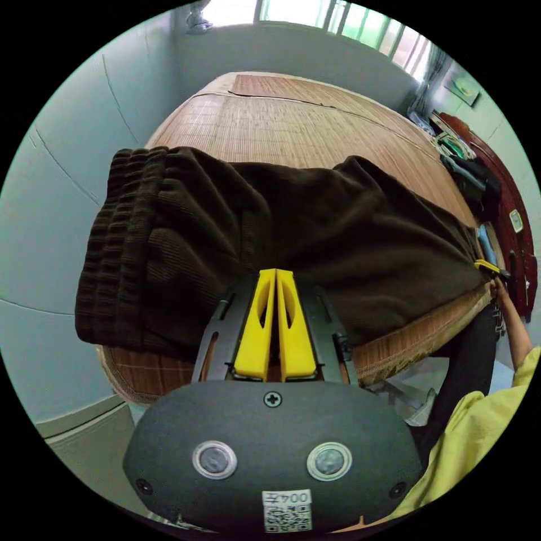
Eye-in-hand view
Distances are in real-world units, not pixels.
1. What's the straight distance from pixel x=204, y=141 over to pixel x=288, y=149? No need to be exact. Use a full sentence.
The real-world distance between pixel x=204, y=141 and pixel x=288, y=149 is approximately 20 cm.
2. What is the distance between the camera and pixel x=204, y=141? No need to be exact. Use a full sentence.
The distance between the lens and pixel x=204, y=141 is 26 cm.
3. Pixel x=307, y=371 — depth? No need to be exact. Use a full sentence.
Pixel x=307, y=371 is at a depth of 6 cm.
4. How far from the camera would you say pixel x=301, y=160 is? No need to be exact. Use a full sentence.
From the lens, pixel x=301, y=160 is about 29 cm away.
5. Quick one: depth of pixel x=289, y=376? No need to be exact. Use a full sentence.
The camera sees pixel x=289, y=376 at a depth of 6 cm.
6. If I'm looking through this camera, how far away is pixel x=288, y=149? No need to be exact. Use a full sentence.
Along the camera's viewing axis, pixel x=288, y=149 is 30 cm out.
7. I need to know which of pixel x=238, y=138 and pixel x=372, y=152 is farther from the camera. Use a full sentence.
Ranking pixel x=238, y=138 and pixel x=372, y=152 by depth, the farther comes out as pixel x=372, y=152.
